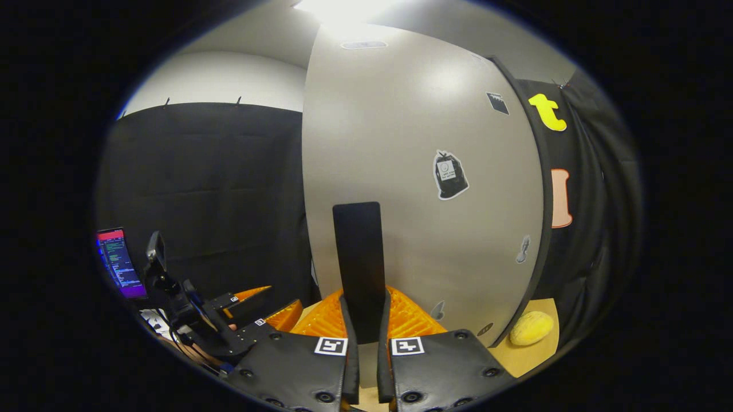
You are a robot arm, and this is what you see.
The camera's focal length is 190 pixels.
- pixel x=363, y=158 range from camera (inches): 6
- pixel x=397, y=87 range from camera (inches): 6
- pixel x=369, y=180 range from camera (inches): 6
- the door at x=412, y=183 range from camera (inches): 6
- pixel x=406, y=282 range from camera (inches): 6
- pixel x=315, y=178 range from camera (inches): 7
